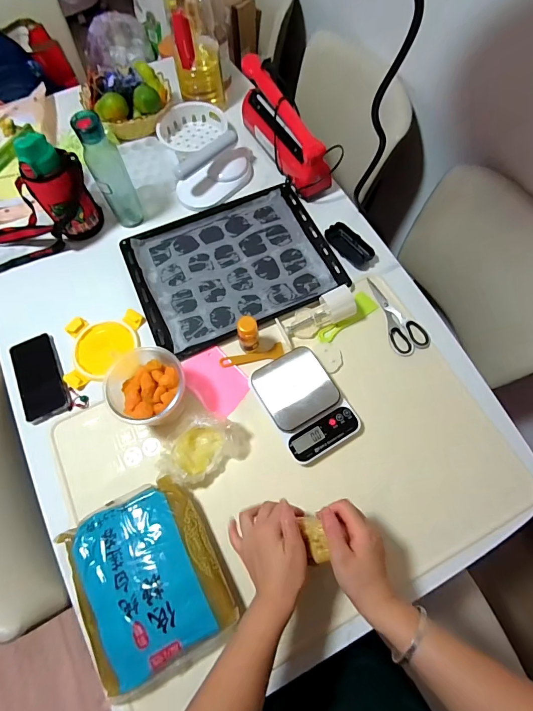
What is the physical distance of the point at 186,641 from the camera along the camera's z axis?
1.604ft

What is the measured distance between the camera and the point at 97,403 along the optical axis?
0.67m

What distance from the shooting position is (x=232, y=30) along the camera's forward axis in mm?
1076

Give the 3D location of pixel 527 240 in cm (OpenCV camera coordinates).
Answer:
(50.8, -22.4, 72.8)

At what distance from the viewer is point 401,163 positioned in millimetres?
1008

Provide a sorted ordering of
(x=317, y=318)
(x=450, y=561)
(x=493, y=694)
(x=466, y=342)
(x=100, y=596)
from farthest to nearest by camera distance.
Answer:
(x=466, y=342) > (x=317, y=318) > (x=450, y=561) > (x=100, y=596) > (x=493, y=694)

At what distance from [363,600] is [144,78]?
3.615ft

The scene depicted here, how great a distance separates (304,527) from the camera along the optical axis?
1.578ft

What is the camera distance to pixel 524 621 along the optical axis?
1139 mm

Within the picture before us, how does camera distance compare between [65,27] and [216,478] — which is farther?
[65,27]

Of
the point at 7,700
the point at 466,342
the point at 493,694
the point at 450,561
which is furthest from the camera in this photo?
the point at 7,700

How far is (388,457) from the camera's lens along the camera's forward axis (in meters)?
0.63

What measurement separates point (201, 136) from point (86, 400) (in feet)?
2.24

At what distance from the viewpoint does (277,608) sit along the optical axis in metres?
0.42

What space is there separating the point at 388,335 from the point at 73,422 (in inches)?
23.29

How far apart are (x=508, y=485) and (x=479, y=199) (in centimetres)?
57.1

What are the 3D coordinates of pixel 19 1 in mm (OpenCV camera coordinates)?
(-704, -1011, 1068)

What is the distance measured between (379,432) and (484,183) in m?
0.57

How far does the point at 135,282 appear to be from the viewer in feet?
2.44

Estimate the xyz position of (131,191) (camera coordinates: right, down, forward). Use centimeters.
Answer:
(-27.8, -33.8, 77.0)

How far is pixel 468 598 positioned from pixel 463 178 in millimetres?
894

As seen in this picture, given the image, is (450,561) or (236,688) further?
(450,561)

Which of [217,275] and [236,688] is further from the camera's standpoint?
[217,275]
